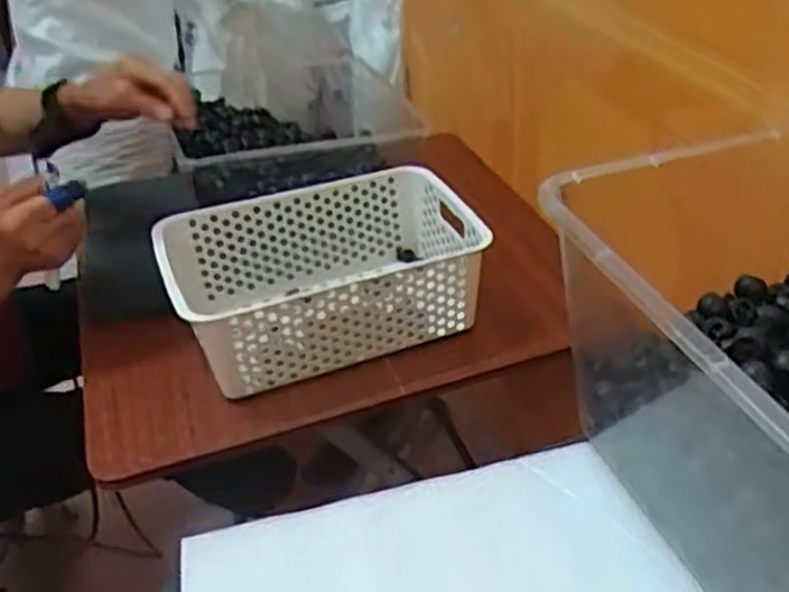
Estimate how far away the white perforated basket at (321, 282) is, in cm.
85.4
